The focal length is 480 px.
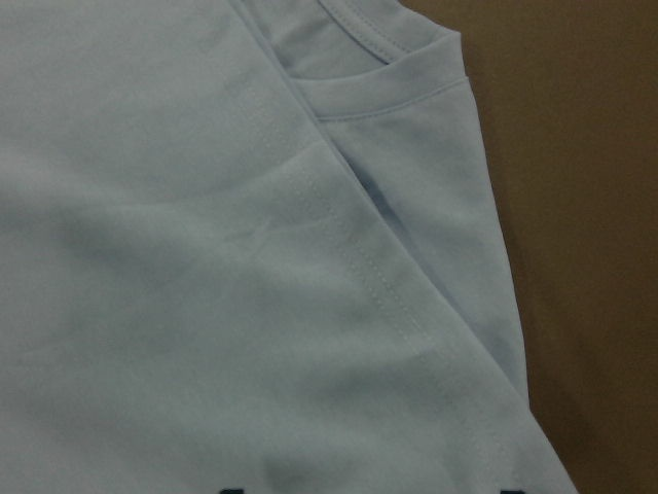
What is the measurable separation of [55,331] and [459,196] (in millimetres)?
165

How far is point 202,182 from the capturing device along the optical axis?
190 millimetres

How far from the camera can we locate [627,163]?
0.592 feet

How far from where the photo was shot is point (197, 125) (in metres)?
0.19

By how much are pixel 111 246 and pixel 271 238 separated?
6.4cm

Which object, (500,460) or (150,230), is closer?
(500,460)

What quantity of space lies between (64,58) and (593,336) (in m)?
0.24

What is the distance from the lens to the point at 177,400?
6.93 inches

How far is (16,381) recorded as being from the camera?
18.2cm

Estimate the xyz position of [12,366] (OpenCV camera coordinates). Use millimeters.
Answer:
(-123, 47, 183)

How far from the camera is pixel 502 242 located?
17.7 centimetres

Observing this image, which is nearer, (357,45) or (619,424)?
(619,424)

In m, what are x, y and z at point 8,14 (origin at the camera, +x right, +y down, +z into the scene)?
(-0.143, -0.103, 0.210)

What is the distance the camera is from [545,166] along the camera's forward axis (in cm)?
18.2

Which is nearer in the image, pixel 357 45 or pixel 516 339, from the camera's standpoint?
pixel 516 339

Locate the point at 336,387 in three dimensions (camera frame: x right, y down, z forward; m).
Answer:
(0.002, 0.051, 0.171)

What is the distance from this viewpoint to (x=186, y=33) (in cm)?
20.2

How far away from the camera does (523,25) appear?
19.3cm

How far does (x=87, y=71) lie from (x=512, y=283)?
0.19m

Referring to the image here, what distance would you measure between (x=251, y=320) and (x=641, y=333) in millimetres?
141

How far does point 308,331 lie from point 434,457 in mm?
62
